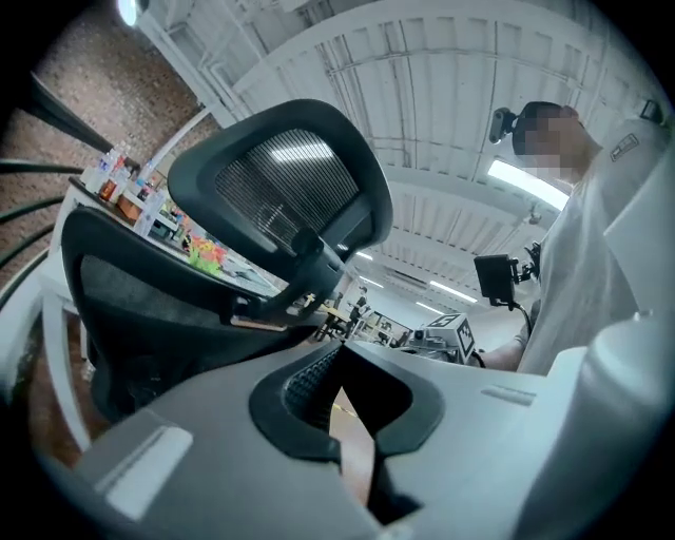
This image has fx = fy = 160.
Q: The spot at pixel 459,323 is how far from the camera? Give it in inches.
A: 8.3 inches
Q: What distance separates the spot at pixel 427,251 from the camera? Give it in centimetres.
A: 300.3 centimetres
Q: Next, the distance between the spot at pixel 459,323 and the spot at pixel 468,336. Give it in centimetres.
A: 3.3 centimetres
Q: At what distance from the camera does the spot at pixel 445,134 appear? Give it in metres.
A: 1.176 metres
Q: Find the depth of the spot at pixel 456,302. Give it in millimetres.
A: 4424 millimetres
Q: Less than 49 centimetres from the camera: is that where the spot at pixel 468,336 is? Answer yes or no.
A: yes
